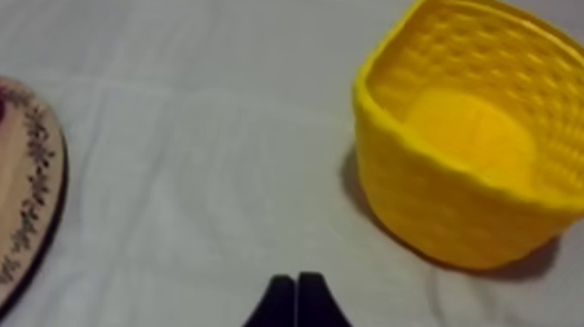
(1) For the spot at x=386, y=259 and the spot at x=206, y=63, whose distance to the camera is larger?
Solution: the spot at x=206, y=63
(2) delta depth the basket at pixel x=489, y=136 vs the spot at x=155, y=299?
Solution: roughly 11.8 cm
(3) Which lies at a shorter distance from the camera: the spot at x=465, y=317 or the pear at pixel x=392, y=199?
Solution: pear not found
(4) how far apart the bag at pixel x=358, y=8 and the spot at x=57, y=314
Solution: not visible
